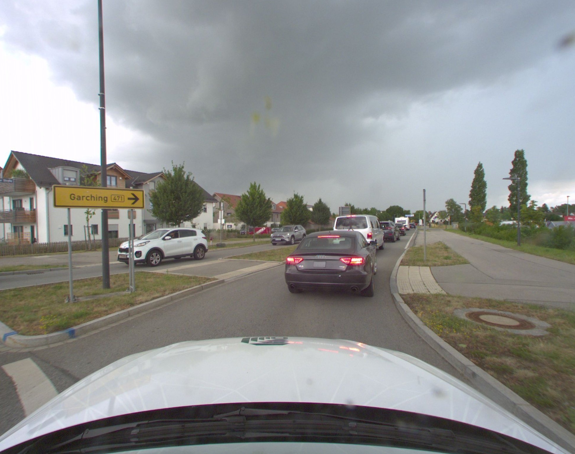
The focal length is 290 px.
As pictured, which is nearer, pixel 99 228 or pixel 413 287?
pixel 413 287

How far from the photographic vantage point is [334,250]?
5602mm

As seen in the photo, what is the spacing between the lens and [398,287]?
6903mm

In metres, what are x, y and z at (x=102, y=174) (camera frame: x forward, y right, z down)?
(30.60, -21.30, -5.92)

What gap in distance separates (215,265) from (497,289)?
29.2 ft

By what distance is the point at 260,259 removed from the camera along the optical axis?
41.6ft

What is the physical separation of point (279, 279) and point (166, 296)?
3.34 metres

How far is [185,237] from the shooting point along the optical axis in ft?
43.6

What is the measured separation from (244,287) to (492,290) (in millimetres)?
5415

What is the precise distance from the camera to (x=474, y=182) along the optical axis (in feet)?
241

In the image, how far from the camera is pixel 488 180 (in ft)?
235

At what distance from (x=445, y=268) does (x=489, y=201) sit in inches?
2945

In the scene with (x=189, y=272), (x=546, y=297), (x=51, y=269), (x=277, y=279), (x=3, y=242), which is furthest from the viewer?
(x=3, y=242)

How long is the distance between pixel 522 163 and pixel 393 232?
65.0 meters

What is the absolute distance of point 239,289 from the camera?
277 inches

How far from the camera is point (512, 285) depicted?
6.85m

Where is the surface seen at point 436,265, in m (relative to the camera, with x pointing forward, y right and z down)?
(10.08, 4.87, 1.29)

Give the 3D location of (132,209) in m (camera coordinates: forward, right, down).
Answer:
(6.25, -3.59, -0.39)

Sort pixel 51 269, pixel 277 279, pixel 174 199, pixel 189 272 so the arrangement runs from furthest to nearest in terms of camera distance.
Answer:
1. pixel 174 199
2. pixel 51 269
3. pixel 189 272
4. pixel 277 279

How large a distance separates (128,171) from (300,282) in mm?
41210

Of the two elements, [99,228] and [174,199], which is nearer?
[174,199]

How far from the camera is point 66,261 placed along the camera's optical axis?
1536 centimetres

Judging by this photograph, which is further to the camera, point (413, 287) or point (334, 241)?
point (413, 287)
